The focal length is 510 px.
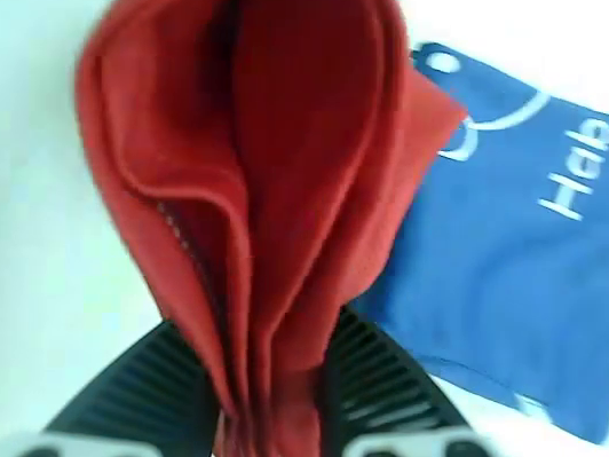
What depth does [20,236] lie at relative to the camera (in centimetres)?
26.0

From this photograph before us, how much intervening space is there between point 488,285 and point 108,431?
0.578 feet

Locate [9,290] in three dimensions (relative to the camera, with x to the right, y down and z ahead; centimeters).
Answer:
(-14.9, 3.1, 26.1)

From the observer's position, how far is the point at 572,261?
238mm

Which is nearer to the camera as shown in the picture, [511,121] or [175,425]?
[175,425]

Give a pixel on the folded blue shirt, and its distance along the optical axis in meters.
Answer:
(526, 254), 0.231 meters

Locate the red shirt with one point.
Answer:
(251, 142)

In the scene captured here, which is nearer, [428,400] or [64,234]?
[428,400]

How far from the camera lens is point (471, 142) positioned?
0.226m

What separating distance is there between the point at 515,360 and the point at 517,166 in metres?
0.085

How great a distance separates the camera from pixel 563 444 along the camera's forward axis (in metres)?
0.322

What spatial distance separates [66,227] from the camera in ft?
0.865

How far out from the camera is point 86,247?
10.46 inches

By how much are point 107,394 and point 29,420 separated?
219mm

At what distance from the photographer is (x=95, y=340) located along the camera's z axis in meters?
0.269

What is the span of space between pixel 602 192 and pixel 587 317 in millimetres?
58

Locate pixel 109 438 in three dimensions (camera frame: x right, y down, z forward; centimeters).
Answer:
(-3.0, 3.3, 8.1)

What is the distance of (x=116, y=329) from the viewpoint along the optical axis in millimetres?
271

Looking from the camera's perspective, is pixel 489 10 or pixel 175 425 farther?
pixel 489 10
